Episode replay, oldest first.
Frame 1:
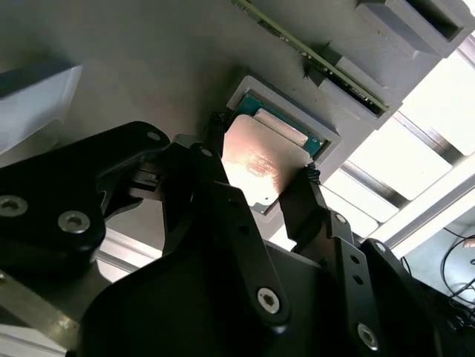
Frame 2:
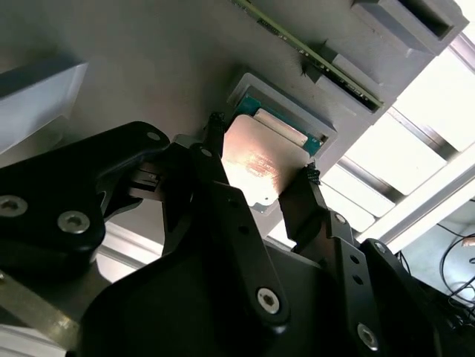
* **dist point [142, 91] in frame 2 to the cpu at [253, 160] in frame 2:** 6.8cm
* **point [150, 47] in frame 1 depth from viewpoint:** 13.6cm
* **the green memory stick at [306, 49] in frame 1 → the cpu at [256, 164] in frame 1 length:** 5.8cm
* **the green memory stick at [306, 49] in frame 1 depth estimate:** 11.4cm
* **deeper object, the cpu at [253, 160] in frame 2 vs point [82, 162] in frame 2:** the cpu at [253, 160] in frame 2
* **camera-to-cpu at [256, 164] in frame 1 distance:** 14.8cm
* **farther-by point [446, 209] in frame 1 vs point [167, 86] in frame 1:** 4.5cm
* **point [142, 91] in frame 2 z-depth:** 15.3cm
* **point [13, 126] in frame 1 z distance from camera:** 11.4cm
